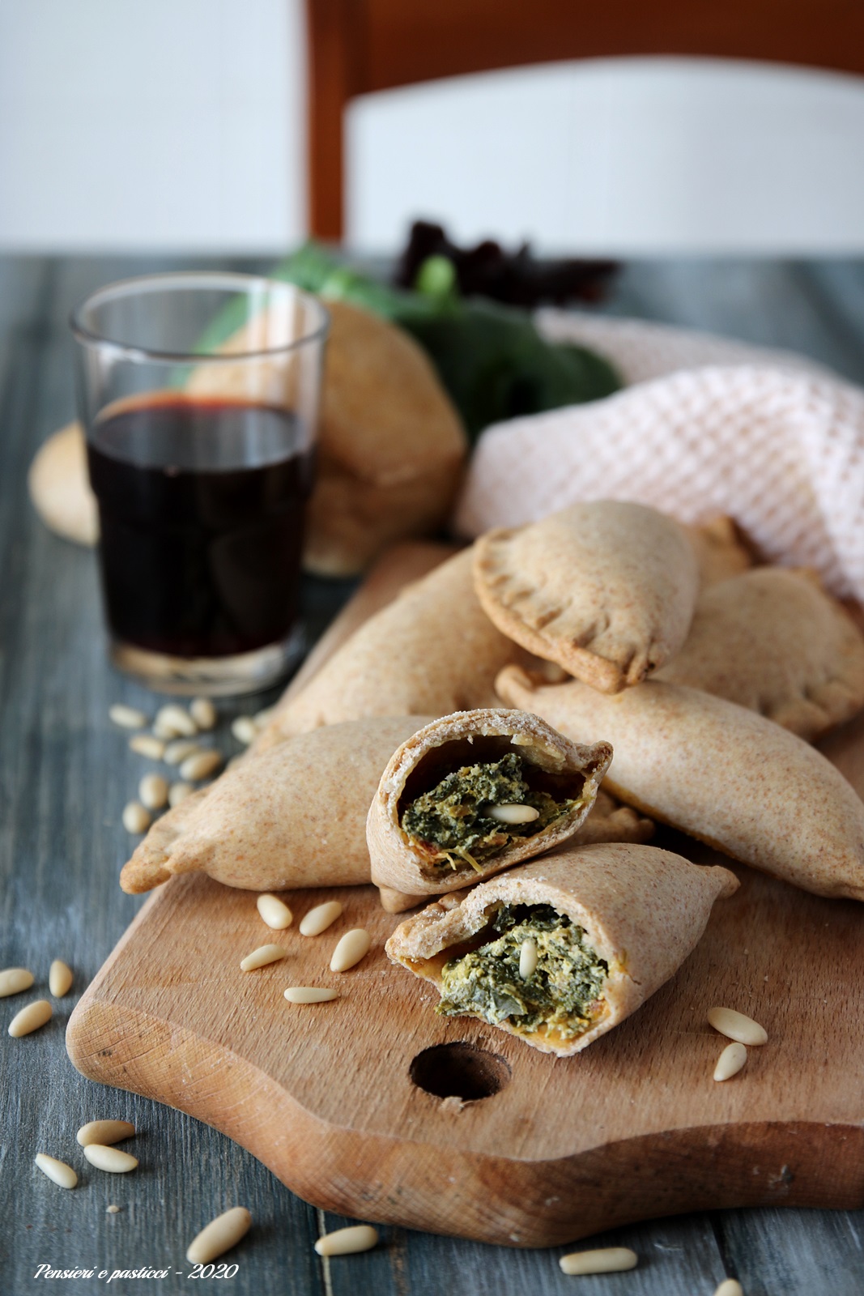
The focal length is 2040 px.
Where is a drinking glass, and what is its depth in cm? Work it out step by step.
Location: (202, 472)
Endpoints: (198, 274), (210, 693)
Apparent size = √((210 - 198)² + (693 - 274)²) = 419 px
Actual size ≈ 11.4 cm
Depth = focal length × actual size / apparent size = 2040 × 11.4 / 419 = 55.5 cm
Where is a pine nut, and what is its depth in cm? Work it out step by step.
Location: (598, 1261)
Endpoints: (559, 1264), (637, 1257)
Apparent size = √((637 - 559)² + (1264 - 1257)²) = 78 px
Actual size ≈ 1.5 cm
Depth = focal length × actual size / apparent size = 2040 × 1.5 / 78 = 39.2 cm
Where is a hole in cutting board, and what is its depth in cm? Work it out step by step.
Location: (459, 1072)
Endpoints: (410, 1068), (509, 1076)
Apparent size = √((509 - 410)² + (1076 - 1068)²) = 99 px
Actual size ≈ 2.1 cm
Depth = focal length × actual size / apparent size = 2040 × 2.1 / 99 = 43.3 cm
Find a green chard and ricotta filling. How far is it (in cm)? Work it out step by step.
Location: (470, 816)
Endpoints: (408, 835), (576, 799)
Apparent size = √((576 - 408)² + (835 - 799)²) = 172 px
Actual size ≈ 3.7 cm
Depth = focal length × actual size / apparent size = 2040 × 3.7 / 172 = 43.9 cm
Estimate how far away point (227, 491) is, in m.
0.536
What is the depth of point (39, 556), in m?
0.636
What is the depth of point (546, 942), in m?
0.416
